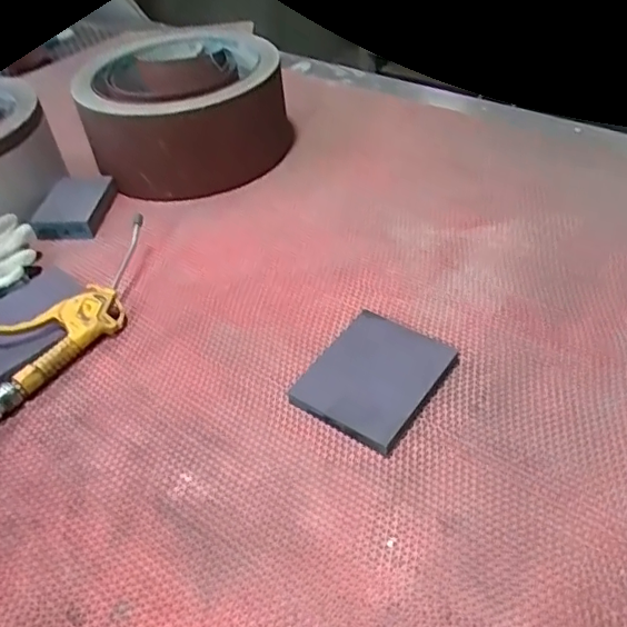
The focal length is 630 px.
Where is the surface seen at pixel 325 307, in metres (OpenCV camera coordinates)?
(0.011, -0.006, 0.618)

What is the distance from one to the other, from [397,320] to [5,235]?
480 mm

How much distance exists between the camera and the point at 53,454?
1.800 ft

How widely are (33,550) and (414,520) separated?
0.928 ft

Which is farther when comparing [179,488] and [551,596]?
[179,488]

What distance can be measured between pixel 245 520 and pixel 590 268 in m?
0.41

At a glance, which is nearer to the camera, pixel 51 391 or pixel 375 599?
pixel 375 599

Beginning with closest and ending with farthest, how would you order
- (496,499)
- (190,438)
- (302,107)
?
(496,499) < (190,438) < (302,107)

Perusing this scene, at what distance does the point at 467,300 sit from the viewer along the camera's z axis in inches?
24.42

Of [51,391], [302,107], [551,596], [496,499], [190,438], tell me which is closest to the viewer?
[551,596]

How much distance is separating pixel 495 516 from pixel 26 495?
37.0 centimetres

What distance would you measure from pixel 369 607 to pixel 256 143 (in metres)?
0.57

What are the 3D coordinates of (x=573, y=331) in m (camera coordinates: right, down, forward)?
(0.235, 0.017, 0.575)

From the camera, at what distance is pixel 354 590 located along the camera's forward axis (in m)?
0.43

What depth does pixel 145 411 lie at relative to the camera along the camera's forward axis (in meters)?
0.56

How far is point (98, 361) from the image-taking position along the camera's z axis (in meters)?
0.62

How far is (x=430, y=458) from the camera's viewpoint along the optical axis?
497 millimetres

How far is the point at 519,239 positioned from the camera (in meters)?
0.68

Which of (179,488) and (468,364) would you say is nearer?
(179,488)

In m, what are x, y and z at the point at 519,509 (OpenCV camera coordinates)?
(0.150, 0.142, 0.460)

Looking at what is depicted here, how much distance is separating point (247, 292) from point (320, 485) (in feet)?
0.73

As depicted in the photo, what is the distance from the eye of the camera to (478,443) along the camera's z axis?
0.50m

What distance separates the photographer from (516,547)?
1.442 feet
